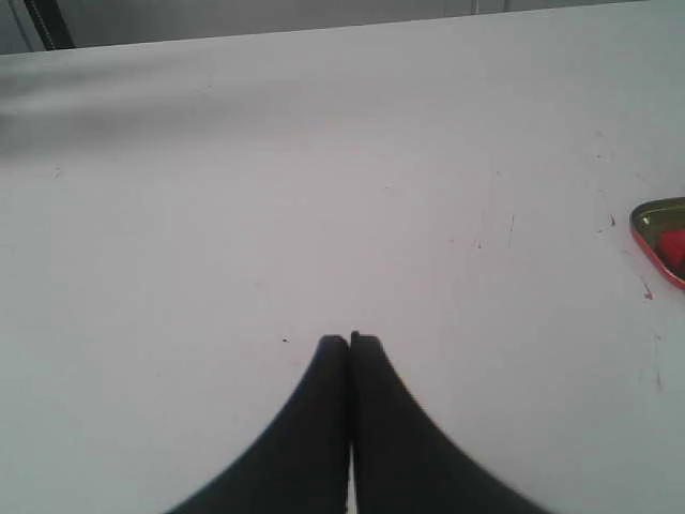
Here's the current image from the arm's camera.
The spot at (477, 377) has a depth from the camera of 27 centimeters.
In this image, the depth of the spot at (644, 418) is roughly 25 centimeters.
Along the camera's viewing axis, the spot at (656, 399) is 26 centimeters out.
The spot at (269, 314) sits 31 centimeters from the camera.
